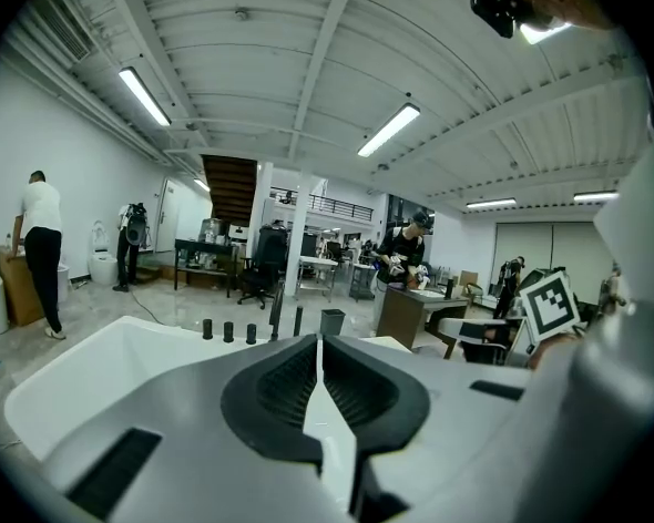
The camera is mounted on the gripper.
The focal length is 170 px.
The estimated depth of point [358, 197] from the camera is 5.88 m.
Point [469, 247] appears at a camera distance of 4.50 m.
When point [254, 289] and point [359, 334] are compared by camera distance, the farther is point [254, 289].
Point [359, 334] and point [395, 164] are 3.04 m apart.
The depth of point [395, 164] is 2.82 m.
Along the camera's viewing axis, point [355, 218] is 5.94 m out.
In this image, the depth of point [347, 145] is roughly 2.63 m.
